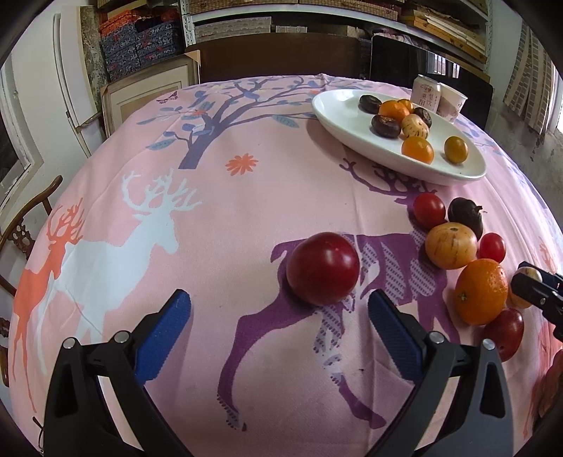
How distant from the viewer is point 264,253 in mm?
146

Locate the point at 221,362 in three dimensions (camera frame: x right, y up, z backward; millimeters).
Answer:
(-31, -72, -101)

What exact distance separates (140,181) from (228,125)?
14.3 centimetres

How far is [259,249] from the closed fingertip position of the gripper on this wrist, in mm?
31

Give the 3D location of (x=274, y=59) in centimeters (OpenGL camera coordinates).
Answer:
(-1.6, 86.6, -83.2)

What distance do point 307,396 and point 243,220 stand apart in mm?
128

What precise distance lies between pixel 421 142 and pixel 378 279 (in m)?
0.153

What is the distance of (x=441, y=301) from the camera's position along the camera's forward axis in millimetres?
116

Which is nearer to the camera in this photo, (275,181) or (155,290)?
(155,290)

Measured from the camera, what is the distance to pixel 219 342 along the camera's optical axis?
0.108 metres

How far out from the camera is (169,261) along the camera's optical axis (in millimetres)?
142

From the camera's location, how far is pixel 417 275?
0.131 meters

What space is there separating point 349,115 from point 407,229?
211 millimetres

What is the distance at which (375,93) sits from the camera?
0.304 meters

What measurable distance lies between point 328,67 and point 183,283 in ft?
3.893

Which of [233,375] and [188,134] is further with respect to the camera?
[188,134]

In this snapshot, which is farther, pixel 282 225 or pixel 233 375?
pixel 282 225

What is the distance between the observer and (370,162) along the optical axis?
0.694 feet

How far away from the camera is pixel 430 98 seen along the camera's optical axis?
294mm

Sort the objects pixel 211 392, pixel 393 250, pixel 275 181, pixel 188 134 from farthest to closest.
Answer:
pixel 188 134
pixel 275 181
pixel 393 250
pixel 211 392

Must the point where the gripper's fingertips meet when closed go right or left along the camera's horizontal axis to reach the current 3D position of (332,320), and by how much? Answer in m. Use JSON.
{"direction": "right", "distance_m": 0.032}

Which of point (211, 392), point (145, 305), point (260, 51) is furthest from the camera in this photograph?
point (260, 51)

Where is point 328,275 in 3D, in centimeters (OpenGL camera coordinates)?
(2.4, -2.1, -10.2)

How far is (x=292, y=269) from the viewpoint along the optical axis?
0.363 ft

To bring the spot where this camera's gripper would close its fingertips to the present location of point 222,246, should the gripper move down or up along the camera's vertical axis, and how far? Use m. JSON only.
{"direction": "up", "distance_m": 0.024}

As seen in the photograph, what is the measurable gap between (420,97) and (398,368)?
18.77 inches

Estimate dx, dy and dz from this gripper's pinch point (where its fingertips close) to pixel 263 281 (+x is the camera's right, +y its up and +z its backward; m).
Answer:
(-0.009, 0.004, -0.003)
